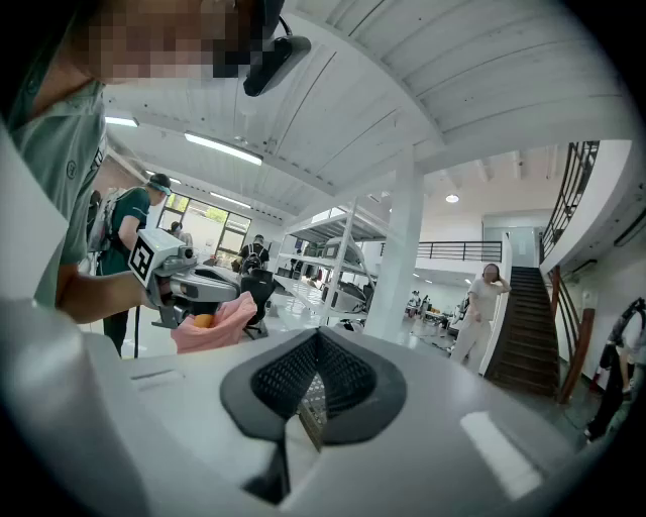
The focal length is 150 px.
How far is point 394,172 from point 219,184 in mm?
4151

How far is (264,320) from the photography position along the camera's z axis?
8.406 feet

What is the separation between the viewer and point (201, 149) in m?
2.264

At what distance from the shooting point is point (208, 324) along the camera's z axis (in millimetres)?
1235

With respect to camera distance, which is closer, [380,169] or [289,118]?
[289,118]

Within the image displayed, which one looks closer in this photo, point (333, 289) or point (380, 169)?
point (333, 289)

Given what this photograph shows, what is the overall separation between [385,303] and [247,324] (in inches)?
76.10

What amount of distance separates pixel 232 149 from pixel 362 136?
5.473 feet

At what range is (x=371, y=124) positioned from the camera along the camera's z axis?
128.6cm

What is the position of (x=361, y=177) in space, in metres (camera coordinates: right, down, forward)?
(0.619, -1.171, 2.116)

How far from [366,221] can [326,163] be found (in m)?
1.399

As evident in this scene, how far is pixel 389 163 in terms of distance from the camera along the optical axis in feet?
5.471

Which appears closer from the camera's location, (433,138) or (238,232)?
(433,138)

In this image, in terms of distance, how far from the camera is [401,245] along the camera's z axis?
124.3 cm

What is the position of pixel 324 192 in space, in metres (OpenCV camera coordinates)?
(0.068, -1.127, 2.634)

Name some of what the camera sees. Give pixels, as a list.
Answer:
- staircase [535, 332]

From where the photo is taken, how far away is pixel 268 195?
3.922 meters

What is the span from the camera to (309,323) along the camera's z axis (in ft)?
6.270
